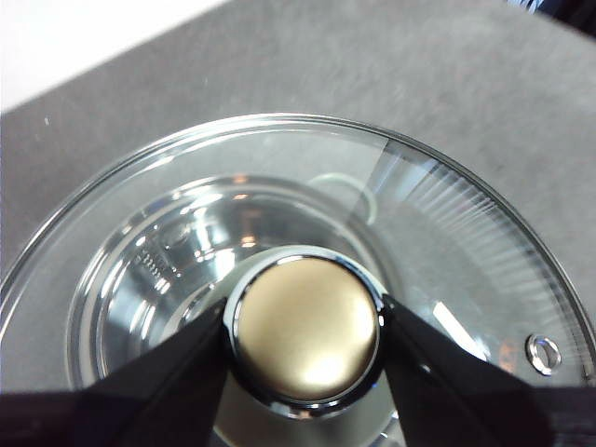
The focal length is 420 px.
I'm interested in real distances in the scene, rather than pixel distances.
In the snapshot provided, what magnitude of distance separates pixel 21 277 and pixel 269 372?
4.57 inches

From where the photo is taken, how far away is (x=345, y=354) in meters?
0.103

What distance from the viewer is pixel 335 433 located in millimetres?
120

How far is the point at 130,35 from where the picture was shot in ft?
2.097

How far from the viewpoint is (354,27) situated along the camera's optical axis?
2.317ft

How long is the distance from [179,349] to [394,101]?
58.4cm

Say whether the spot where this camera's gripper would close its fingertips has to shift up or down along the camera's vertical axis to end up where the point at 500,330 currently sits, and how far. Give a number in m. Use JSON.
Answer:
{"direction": "down", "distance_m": 0.023}

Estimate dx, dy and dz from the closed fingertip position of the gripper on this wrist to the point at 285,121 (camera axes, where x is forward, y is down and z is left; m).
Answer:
(0.065, -0.075, 0.009)

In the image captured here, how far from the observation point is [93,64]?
0.623 meters

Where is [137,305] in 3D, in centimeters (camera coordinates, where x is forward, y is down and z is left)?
(18.6, 3.6, 7.3)

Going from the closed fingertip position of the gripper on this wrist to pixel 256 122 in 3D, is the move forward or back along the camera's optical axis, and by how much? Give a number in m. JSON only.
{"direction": "forward", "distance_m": 0.062}

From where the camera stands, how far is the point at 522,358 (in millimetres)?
187

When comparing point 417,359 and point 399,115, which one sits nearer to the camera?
point 417,359

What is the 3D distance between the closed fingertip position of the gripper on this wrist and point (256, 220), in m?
0.086

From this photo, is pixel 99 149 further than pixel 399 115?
No

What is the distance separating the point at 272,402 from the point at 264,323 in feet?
0.060

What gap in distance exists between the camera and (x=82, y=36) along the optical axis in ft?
1.909

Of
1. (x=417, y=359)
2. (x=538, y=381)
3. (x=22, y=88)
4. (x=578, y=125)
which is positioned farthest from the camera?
(x=578, y=125)

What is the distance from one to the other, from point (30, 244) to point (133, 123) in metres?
0.450

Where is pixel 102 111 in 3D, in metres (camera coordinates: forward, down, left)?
(0.580, -0.154, 0.275)

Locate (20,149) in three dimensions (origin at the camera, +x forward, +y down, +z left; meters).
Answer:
(0.538, -0.095, 0.360)

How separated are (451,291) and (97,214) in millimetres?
169

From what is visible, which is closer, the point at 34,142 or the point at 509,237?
the point at 509,237

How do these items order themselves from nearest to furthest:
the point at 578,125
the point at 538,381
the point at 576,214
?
the point at 538,381, the point at 576,214, the point at 578,125

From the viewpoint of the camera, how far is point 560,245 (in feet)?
1.649

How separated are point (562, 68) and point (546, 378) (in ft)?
2.165

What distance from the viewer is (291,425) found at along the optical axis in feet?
0.377
